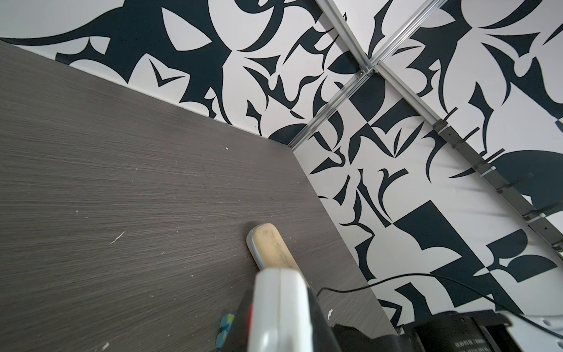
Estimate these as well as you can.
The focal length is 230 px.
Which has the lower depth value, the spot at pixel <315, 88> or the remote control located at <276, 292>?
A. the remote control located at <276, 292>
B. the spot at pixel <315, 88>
A. the remote control located at <276, 292>
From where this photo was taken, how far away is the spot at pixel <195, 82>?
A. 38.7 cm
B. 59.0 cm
B. 59.0 cm
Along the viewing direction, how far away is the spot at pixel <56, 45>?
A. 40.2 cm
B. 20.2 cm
A. 40.2 cm
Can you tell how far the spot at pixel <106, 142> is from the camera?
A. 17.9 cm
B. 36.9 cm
B. 36.9 cm
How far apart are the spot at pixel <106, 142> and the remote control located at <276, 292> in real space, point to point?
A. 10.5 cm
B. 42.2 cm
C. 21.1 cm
B. 42.2 cm
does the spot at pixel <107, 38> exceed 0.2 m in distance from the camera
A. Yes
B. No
A. Yes
